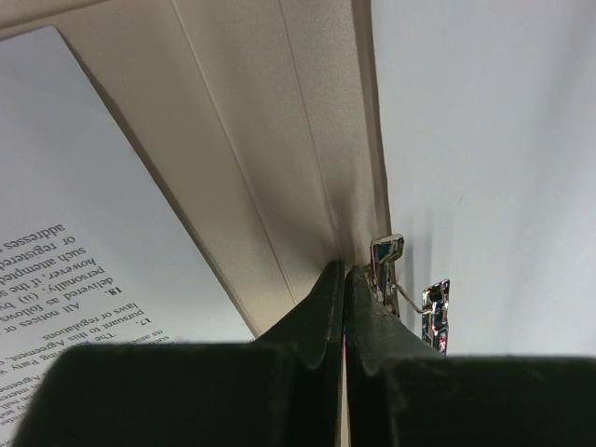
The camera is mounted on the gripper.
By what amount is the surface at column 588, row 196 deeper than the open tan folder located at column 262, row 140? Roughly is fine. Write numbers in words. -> Two inches.
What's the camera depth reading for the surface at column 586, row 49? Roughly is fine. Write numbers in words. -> Five inches.
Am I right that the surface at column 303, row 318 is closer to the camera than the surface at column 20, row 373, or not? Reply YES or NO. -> YES.
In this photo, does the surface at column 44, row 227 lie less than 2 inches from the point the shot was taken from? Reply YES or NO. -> NO.
